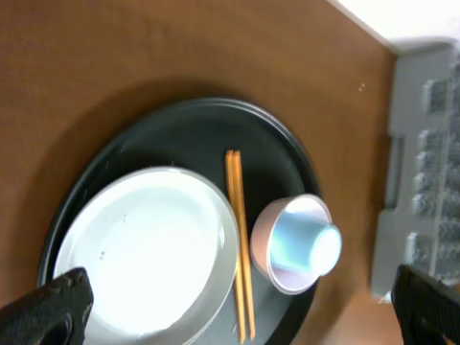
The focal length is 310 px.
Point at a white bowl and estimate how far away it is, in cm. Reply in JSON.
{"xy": [150, 239], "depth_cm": 30.9}
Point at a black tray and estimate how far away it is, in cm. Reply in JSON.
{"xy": [184, 137], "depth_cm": 33.0}
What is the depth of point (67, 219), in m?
0.25
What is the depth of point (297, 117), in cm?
45.3
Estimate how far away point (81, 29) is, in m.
0.27
